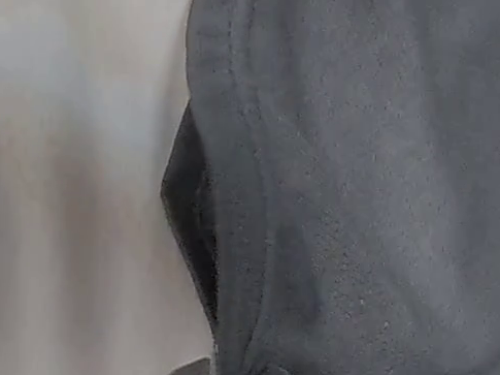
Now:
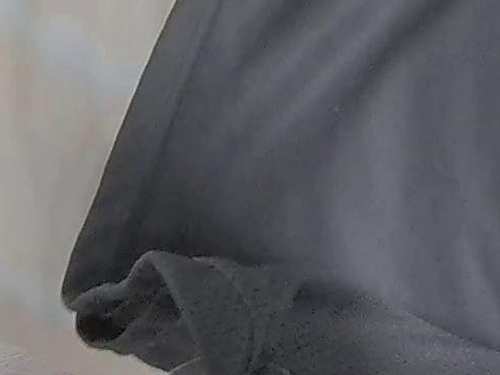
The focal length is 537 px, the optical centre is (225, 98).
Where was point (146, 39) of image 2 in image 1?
out of view
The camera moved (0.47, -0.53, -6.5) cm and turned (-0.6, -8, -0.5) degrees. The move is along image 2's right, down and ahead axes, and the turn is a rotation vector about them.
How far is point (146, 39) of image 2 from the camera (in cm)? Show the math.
Match in image 1: out of view, so can't triangulate
Depth by eye ≈ 18.6 cm
